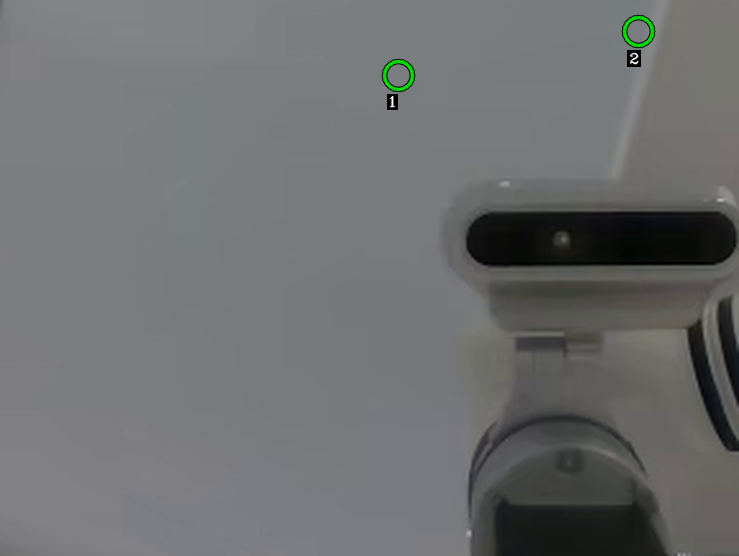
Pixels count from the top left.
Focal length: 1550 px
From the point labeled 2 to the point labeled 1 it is 15cm.
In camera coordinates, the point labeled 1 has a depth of 93cm.
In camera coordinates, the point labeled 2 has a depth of 92cm.
